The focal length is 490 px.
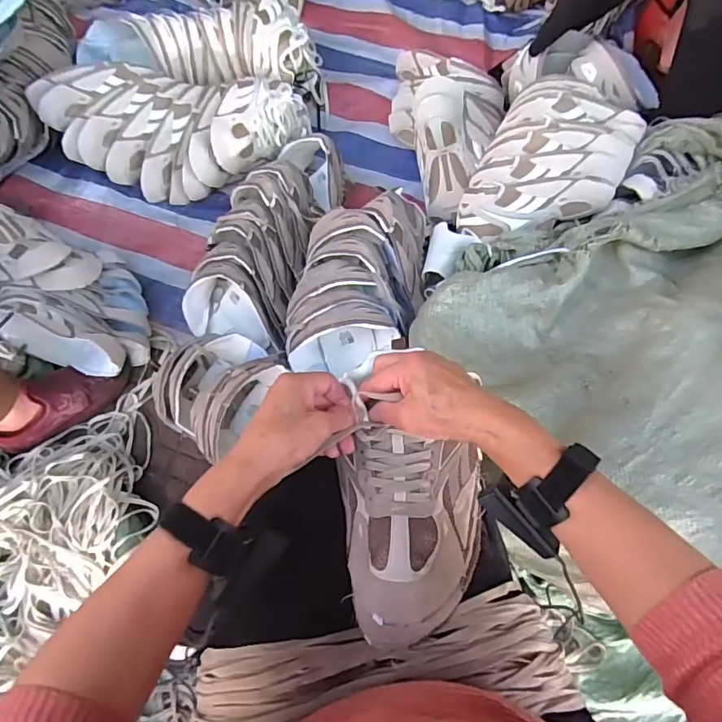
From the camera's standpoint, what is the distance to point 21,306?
2.462 ft

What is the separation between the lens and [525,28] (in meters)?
1.10

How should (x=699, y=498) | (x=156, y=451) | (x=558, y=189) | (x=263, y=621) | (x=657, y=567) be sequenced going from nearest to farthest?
(x=657, y=567) → (x=263, y=621) → (x=699, y=498) → (x=558, y=189) → (x=156, y=451)

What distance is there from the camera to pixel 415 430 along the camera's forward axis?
0.40 m

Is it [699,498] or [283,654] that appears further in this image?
[699,498]

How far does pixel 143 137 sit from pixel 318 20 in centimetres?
48.3

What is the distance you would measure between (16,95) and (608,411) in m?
1.12

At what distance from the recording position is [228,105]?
88.1 centimetres

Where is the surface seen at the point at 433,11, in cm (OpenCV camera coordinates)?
(16.3, -78.1, 110.6)

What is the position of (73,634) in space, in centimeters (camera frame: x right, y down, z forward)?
(-17.4, 16.5, 29.9)

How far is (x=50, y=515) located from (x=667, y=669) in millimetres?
813

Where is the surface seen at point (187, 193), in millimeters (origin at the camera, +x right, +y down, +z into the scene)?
(-325, -312, 925)

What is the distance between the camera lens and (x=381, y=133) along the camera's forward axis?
1.02 meters

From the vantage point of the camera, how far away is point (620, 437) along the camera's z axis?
0.59 meters

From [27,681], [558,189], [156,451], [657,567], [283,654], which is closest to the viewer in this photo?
[27,681]

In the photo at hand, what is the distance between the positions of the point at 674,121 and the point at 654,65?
354mm

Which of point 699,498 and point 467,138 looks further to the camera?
point 467,138

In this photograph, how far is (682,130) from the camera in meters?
0.76

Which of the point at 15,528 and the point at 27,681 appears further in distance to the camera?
the point at 15,528

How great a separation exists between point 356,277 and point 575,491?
499 millimetres

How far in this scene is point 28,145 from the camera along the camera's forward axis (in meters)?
0.95

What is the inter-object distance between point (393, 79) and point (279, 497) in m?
0.96

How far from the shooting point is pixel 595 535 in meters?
0.34
